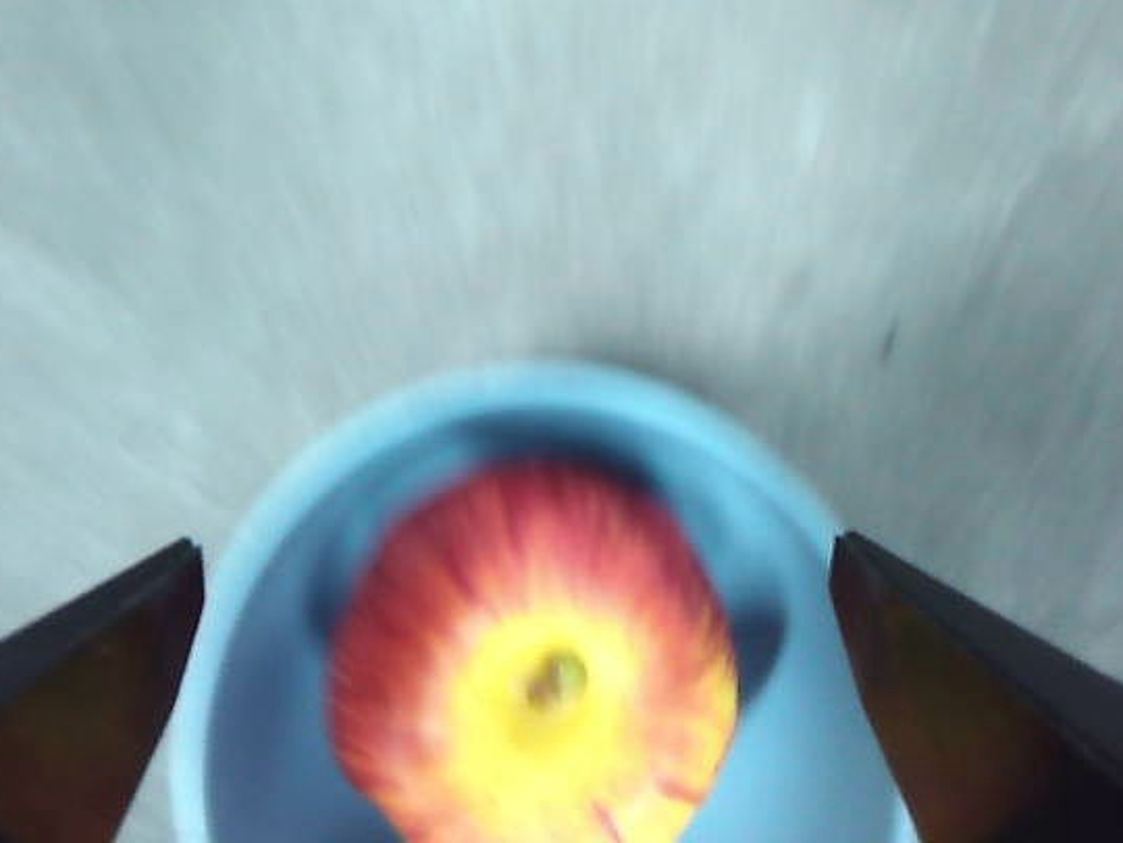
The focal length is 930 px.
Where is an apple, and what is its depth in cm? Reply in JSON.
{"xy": [535, 665], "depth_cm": 15.0}
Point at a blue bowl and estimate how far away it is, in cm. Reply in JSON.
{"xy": [803, 779], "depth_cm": 17.5}
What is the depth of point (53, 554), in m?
0.222
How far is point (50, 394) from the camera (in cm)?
22.9
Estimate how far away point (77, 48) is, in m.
0.248
